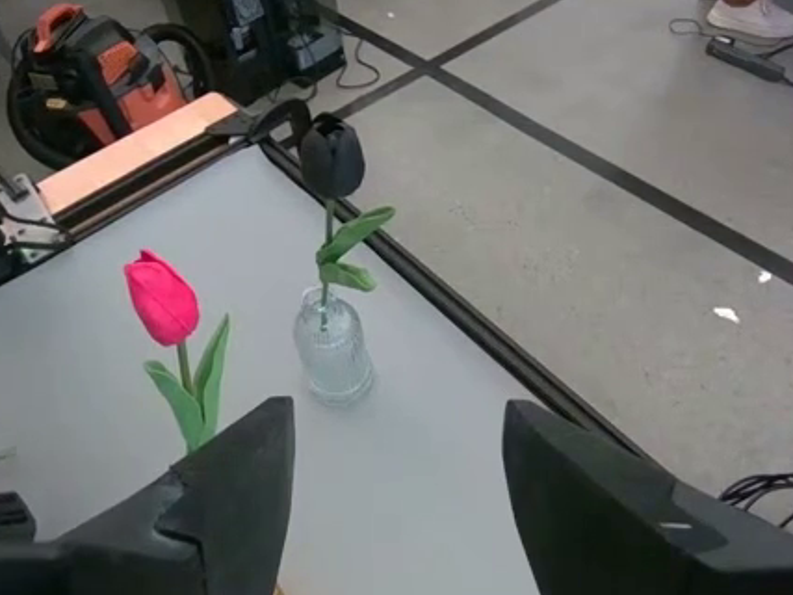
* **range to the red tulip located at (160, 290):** 27.9 cm
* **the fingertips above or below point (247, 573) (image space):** above
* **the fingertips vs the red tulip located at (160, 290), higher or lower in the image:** lower
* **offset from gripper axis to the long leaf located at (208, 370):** left: 8.3 cm; down: 8.0 cm
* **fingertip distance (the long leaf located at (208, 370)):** 22.0 cm
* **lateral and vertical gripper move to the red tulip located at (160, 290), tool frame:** left: 9.7 cm; down: 3.1 cm
